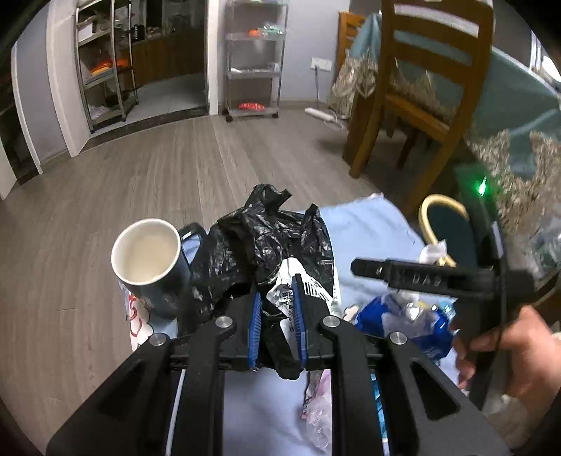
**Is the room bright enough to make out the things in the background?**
Yes, the room is lit well enough to make out the furniture and shelves.

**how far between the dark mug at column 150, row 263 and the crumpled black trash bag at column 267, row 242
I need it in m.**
0.159 meters

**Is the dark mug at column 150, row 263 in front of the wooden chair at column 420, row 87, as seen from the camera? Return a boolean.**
true

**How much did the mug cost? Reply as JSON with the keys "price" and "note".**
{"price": null, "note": "The photo doesn't show what the mug cost, so I can't tell."}

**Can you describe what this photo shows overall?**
A black gripper reaches over a light blue surface holding a mug, crumpled black plastic and assorted wrappers. A hand holds a black device at the right. Behind are a wood-look floor, wooden chairs, a cloth-covered table and metal shelving.

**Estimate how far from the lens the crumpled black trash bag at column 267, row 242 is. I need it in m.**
0.128 meters

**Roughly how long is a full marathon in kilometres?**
About 42 kilometres

